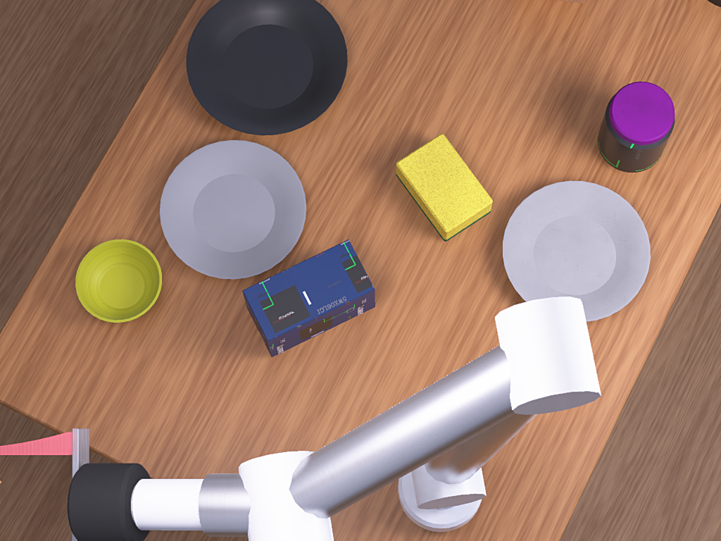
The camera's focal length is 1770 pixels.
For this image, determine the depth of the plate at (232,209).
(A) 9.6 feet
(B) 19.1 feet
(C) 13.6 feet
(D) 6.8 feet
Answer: D
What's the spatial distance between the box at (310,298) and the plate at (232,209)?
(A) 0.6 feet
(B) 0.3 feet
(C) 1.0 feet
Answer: A
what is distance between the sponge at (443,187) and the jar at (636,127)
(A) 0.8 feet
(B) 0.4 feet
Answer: A
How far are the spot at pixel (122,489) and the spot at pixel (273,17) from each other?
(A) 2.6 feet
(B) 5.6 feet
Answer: A
